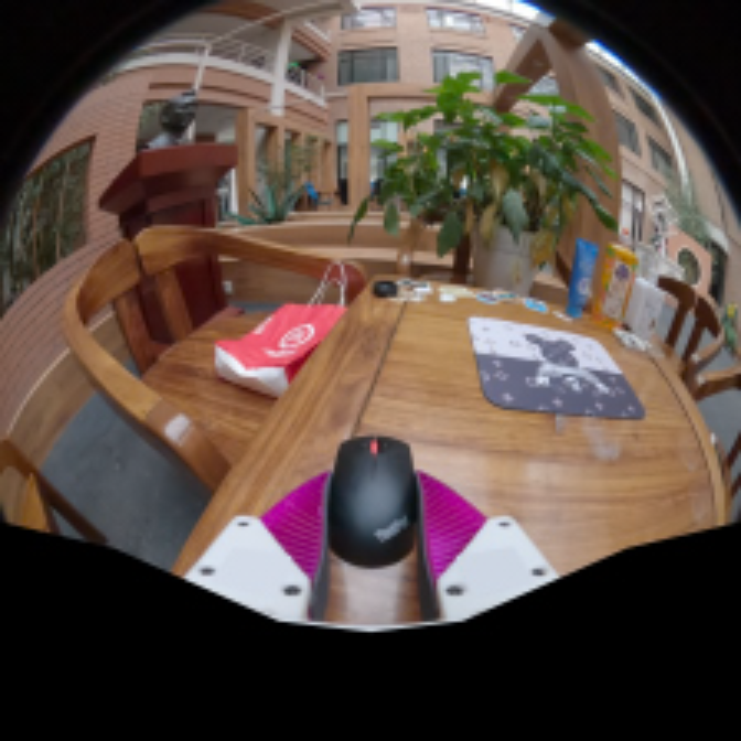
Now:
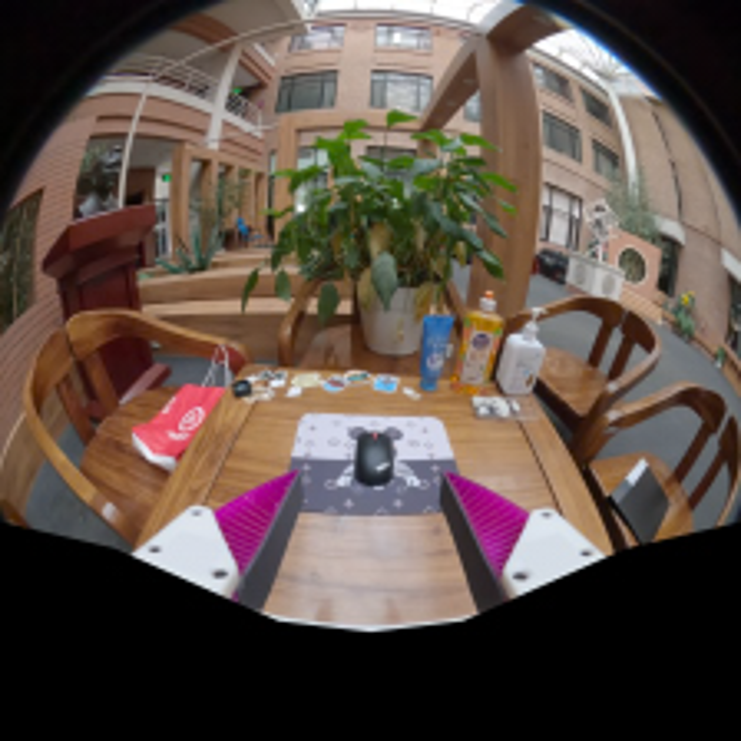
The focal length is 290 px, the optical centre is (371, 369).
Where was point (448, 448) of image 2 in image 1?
[614, 365]
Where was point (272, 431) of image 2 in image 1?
[439, 328]
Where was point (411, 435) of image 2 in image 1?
[581, 348]
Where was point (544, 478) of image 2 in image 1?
[681, 406]
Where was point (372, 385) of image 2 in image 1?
[523, 304]
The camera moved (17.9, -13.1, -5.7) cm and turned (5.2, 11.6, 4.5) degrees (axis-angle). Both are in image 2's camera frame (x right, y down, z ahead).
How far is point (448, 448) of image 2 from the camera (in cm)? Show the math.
Match in image 1: (614, 365)
Lens distortion: too large to triangulate
Depth ~ 45.6 cm
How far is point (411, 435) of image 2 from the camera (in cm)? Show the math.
Match in image 1: (581, 348)
Lens distortion: too large to triangulate
Depth ~ 48.1 cm
